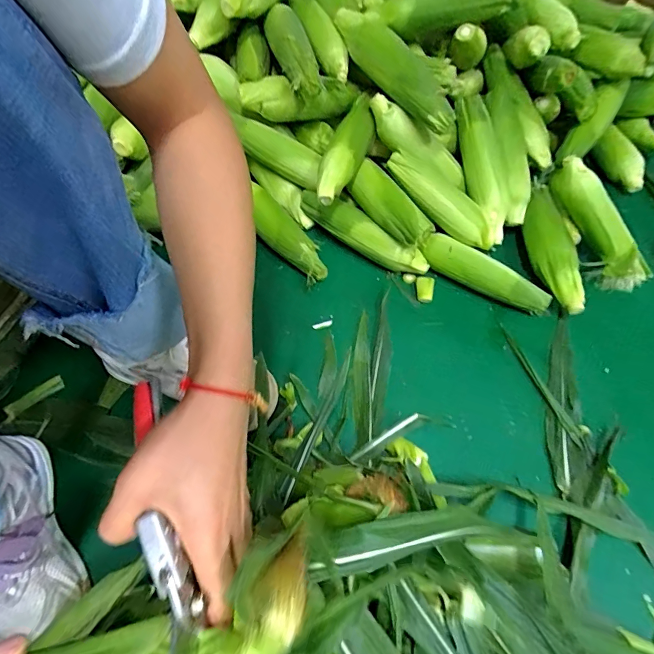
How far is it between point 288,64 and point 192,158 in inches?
16.14

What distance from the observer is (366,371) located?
1.761 feet

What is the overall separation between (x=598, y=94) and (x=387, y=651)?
2.771 feet

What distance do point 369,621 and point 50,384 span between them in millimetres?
460

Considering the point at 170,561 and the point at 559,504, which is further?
the point at 559,504

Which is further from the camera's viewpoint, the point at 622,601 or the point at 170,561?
the point at 622,601

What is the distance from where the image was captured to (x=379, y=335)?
1.857 ft

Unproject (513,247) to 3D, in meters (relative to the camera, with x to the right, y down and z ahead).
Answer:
(0.311, -0.132, 0.640)

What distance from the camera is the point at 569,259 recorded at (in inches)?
21.86

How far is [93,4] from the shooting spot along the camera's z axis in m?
0.19

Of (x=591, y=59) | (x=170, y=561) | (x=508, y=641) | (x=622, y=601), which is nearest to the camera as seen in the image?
(x=170, y=561)

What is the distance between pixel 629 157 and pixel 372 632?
81.2 cm

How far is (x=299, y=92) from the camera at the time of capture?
54.8 cm

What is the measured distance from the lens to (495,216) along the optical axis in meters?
0.58

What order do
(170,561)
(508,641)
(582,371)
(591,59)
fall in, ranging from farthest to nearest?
1. (591,59)
2. (582,371)
3. (508,641)
4. (170,561)

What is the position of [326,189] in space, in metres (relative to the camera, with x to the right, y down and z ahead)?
(0.000, -0.192, 0.536)

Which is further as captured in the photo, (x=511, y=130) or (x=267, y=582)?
(x=511, y=130)

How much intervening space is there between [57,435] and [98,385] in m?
0.07

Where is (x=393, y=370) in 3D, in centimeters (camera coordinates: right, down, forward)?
(9.3, 6.2, 53.7)

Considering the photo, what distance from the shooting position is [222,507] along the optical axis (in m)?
0.23

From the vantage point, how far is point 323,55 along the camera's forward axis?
0.59 m

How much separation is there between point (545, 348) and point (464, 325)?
113 millimetres

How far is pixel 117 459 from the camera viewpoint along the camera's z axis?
0.46 metres
